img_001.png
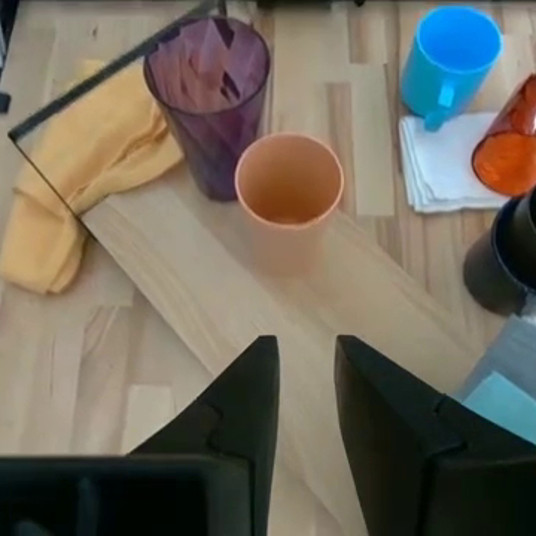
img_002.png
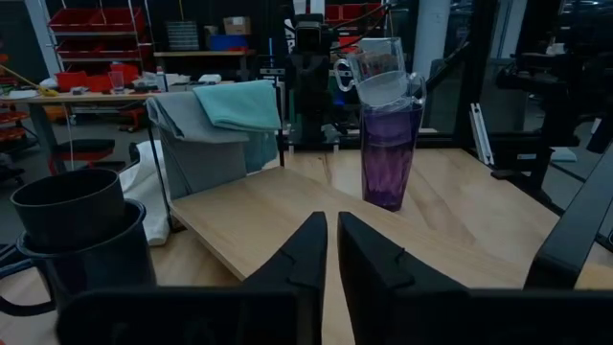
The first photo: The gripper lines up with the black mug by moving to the right.
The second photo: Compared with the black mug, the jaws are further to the right in the image.
